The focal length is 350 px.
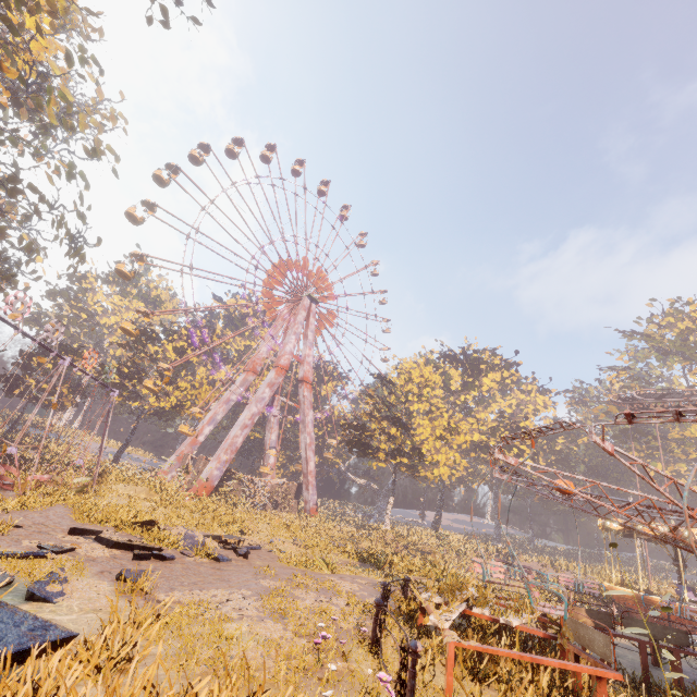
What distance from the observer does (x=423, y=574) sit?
54.5 ft

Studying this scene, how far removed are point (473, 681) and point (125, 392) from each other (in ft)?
172

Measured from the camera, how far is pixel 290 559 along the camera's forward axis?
13.6 metres

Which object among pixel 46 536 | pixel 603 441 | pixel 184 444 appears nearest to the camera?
pixel 603 441

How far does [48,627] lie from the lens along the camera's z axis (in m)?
4.27

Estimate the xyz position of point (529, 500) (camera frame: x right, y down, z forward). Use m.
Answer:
(37.92, 31.77, 72.88)

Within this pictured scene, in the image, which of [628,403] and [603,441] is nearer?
[603,441]

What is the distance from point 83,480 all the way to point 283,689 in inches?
814

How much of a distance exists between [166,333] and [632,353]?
73.6 metres

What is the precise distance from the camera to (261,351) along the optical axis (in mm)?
45750

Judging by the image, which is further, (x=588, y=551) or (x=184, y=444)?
(x=588, y=551)

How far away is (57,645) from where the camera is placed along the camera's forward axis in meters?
4.20

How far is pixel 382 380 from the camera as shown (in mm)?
38781

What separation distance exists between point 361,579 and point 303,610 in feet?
18.4

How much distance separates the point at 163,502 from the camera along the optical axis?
21.2m

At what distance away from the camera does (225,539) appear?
14680 mm

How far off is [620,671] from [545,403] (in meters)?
71.0

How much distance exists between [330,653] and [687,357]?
71.8 m

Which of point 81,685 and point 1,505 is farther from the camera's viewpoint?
point 1,505

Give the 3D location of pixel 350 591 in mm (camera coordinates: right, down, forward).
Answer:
(45, 6717, 9617)

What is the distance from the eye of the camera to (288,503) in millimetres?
40594

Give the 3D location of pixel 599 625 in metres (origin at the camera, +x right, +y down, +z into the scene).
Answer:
(6.07, 6.70, 8.42)

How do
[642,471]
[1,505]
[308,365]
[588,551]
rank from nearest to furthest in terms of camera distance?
[1,505]
[308,365]
[642,471]
[588,551]
